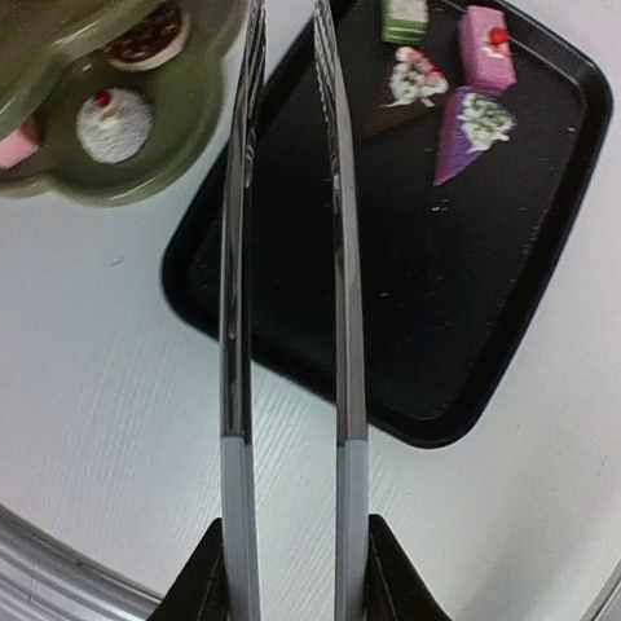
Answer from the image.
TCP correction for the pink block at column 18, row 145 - 0.215m left / 0.079m up
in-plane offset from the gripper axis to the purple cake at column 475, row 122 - 0.120m right / 0.084m up
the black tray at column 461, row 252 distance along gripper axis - 0.230m
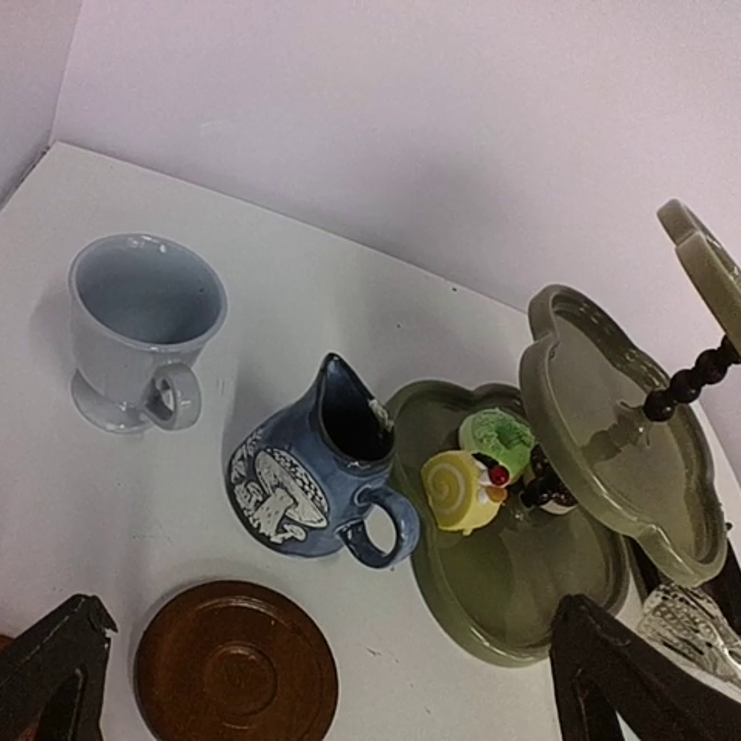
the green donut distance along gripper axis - 0.291m
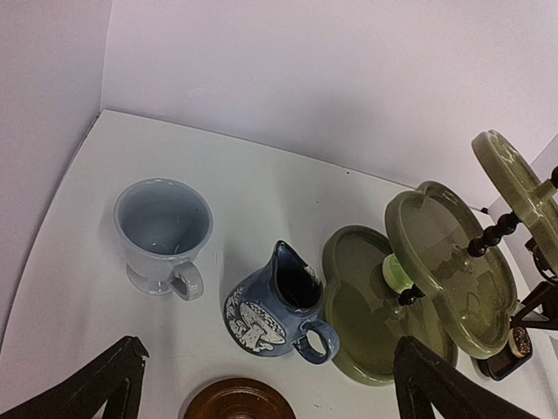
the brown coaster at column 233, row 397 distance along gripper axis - 0.074m
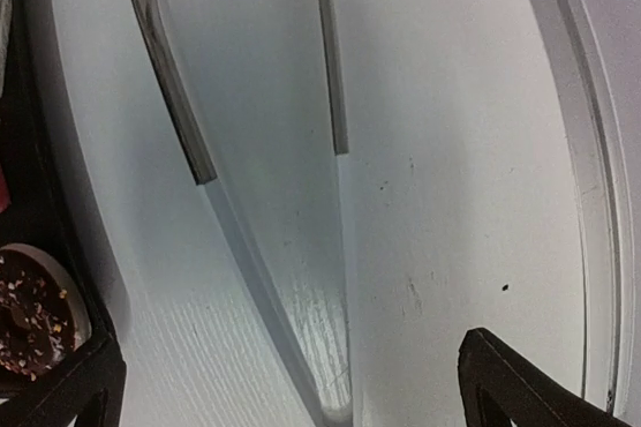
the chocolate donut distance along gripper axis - 0.036m
